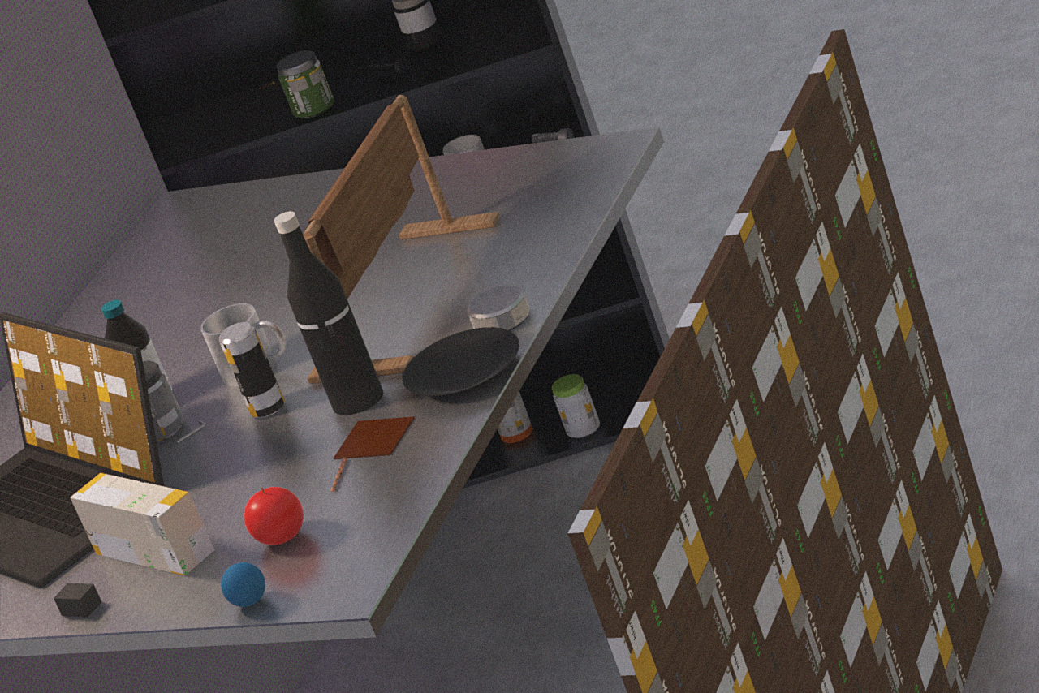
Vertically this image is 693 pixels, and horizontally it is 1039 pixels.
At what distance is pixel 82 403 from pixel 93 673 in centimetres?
69.5

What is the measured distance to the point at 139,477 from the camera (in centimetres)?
421.5

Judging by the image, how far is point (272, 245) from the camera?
479.0cm

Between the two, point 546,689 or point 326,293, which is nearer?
point 326,293

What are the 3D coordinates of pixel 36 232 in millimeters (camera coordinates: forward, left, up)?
(4772, 760, 180)

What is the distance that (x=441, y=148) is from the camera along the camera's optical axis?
5.706m

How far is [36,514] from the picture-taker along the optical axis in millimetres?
4236

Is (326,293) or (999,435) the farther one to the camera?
(999,435)

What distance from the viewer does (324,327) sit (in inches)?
163.58

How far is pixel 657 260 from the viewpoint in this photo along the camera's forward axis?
6317mm

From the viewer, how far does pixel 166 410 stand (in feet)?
14.171

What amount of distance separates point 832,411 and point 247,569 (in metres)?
0.950

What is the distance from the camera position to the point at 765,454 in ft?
13.393

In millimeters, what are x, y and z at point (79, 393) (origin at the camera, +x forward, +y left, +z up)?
(4267, 620, -67)

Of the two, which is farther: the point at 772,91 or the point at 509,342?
the point at 772,91

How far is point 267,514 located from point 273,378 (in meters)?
0.390

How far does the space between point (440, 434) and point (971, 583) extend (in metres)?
1.138
